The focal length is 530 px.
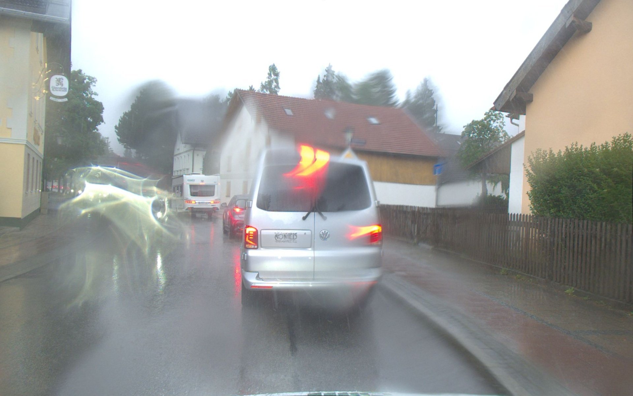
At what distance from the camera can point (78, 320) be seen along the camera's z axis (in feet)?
21.3

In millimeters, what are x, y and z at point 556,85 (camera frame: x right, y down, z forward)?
(6014, -2663, 13647)

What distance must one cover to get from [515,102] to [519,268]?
6307mm

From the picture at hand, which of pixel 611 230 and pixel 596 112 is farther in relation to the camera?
pixel 596 112

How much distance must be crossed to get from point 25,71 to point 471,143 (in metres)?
25.6

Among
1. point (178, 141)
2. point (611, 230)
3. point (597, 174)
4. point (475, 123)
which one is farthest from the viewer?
point (178, 141)

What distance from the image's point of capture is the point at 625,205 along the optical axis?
7.32 m

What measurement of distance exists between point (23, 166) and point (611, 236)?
17784mm

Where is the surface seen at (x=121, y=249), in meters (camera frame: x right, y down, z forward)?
(-6.91, 1.82, 18.41)

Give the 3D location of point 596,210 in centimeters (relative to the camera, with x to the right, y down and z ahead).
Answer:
(414, 22, 802)

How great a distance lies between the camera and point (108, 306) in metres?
7.30

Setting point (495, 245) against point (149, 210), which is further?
point (149, 210)

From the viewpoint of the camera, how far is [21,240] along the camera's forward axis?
18106 mm

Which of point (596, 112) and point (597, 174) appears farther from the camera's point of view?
point (596, 112)

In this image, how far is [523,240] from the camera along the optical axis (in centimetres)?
982

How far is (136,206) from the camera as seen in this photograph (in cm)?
1862

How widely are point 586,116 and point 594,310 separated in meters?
7.26

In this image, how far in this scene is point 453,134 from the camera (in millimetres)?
31193

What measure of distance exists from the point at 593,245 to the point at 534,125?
6.99 metres

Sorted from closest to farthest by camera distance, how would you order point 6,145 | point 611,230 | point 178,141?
point 611,230
point 6,145
point 178,141

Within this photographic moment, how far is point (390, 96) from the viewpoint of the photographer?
2118 centimetres

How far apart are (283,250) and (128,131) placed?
77540mm

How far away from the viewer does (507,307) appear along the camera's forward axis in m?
7.07
